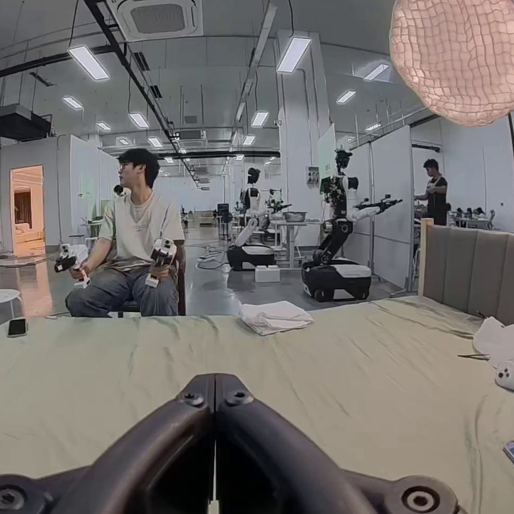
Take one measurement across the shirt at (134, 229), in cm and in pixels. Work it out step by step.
Physical size ≈ 45.3 cm
Edge pixels: (99, 237), (180, 221)
Size in the image = √((180 - 99)² + (237 - 221)²) = 83 px
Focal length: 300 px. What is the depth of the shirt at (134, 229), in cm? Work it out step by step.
Distance = focal length × physical size / size in the image = 300 × 45.3 / 83 = 163.7 cm
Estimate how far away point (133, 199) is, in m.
1.509
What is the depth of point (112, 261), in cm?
156.7
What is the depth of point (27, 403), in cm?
57.2
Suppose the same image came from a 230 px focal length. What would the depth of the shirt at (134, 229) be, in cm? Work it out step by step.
Distance = focal length × physical size / size in the image = 230 × 45.3 / 83 = 125.5 cm
